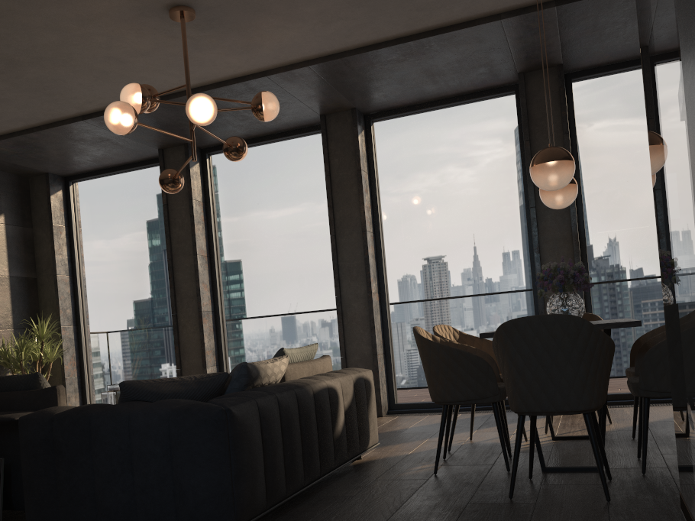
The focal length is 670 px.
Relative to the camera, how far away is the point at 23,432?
3.01 metres

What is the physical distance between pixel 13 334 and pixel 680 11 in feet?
26.7

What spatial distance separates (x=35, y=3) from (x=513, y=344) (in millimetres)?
3617

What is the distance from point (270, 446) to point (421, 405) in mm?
3792

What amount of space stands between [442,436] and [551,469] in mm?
597

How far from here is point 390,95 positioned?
6.47m

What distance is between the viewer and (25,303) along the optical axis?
7775 mm

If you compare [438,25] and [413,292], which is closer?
[438,25]

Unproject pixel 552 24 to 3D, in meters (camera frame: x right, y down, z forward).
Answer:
(1.54, -1.76, 5.29)

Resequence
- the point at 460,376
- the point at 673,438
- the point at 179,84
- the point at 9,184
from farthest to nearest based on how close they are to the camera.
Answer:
the point at 9,184 → the point at 179,84 → the point at 673,438 → the point at 460,376

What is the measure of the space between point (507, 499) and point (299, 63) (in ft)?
12.9

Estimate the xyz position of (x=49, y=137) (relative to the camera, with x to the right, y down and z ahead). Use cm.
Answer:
(-295, -120, 678)

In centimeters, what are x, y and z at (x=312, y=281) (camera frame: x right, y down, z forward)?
(-36, 22, 707)

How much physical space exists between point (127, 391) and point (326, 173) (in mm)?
4112

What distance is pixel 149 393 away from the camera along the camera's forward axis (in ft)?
10.00

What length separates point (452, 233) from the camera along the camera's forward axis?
6601 millimetres

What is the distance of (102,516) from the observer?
283cm

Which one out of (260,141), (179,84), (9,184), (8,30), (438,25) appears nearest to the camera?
(8,30)

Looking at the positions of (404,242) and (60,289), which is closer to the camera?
(404,242)

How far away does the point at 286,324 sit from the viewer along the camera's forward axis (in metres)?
7.13

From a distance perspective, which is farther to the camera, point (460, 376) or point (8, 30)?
point (8, 30)

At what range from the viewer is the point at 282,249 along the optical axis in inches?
284

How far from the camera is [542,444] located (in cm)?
429
